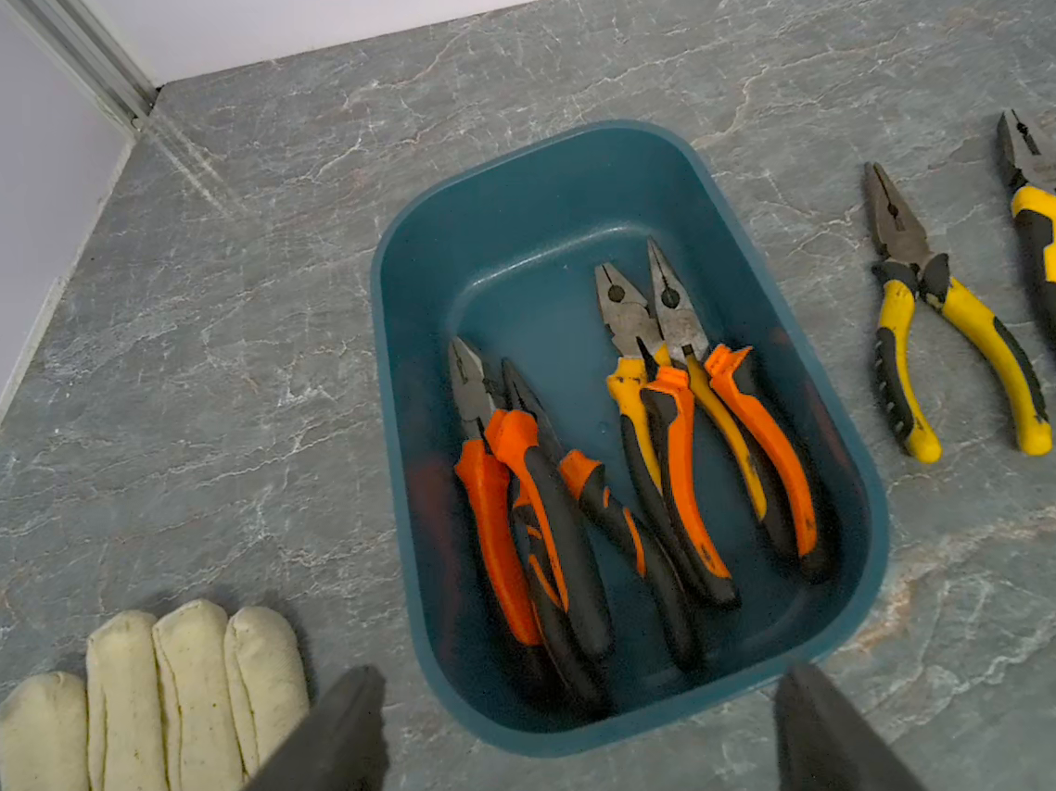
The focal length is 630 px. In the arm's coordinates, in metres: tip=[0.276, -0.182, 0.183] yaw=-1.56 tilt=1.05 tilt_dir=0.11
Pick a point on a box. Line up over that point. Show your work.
Box: at (515, 223)
Going straight down, the gripper lands at: (647, 745)
Error right in the image ≈ -0.052 m
Error up in the image ≈ 0.231 m
Image right, in the arm's axes = (cos(yaw), sin(yaw)) = (cos(-1.56), sin(-1.56)) = (0.011, -1.000)
Image up, in the arm's axes = (-sin(yaw), cos(yaw)) = (1.000, 0.011)
Move = error right × image right + error up × image up = -0.052 × (0.011, -1.000) + 0.231 × (1.000, 0.011) = (0.230, 0.055) m
Goal = tip + move = (0.276, -0.182) + (0.230, 0.055) = (0.506, -0.127) m
Distance to move = √(0.230² + 0.055²) = 0.236 m
Already lined up (within 0.02 m)? 0.236 ≥ 0.02, so no
